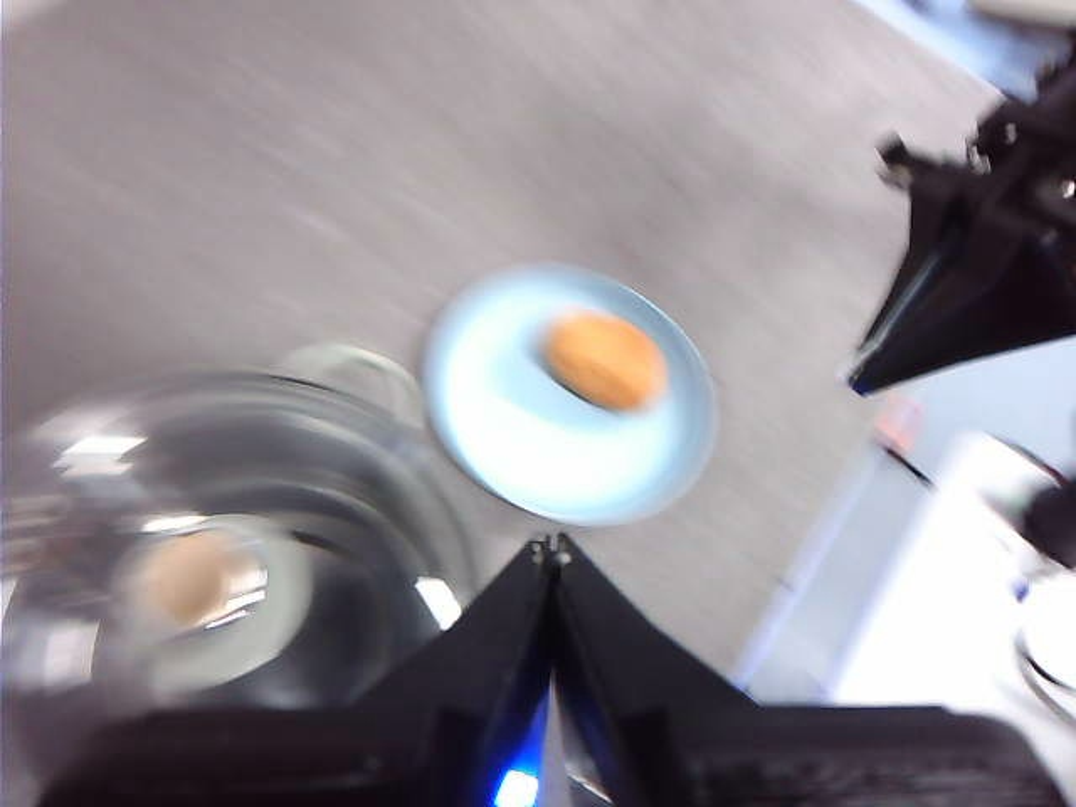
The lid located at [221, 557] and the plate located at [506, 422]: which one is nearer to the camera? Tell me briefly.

The lid is closer.

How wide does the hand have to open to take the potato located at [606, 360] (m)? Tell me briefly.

Maybe 0.063 meters.

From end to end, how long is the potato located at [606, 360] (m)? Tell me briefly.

It's about 0.095 meters long.

